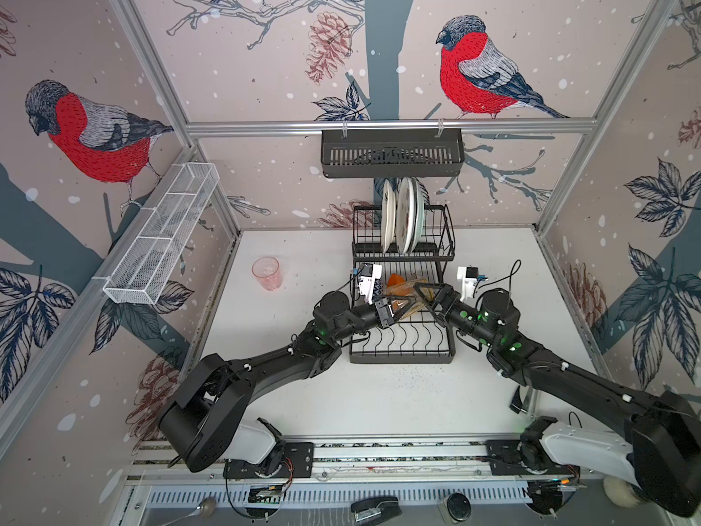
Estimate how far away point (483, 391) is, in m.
0.856
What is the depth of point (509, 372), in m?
0.604
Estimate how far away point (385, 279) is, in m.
1.052
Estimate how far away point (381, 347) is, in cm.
92.6
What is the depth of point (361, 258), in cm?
82.1
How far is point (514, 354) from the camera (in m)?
0.610
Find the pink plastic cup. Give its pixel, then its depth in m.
(269, 275), 0.993 m
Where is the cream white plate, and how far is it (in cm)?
(388, 222), 76.2 cm
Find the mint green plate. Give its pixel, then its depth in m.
(408, 222), 0.753 m
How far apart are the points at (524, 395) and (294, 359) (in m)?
0.603
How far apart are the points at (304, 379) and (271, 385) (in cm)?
9.7
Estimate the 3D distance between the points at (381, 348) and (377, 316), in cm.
27.7
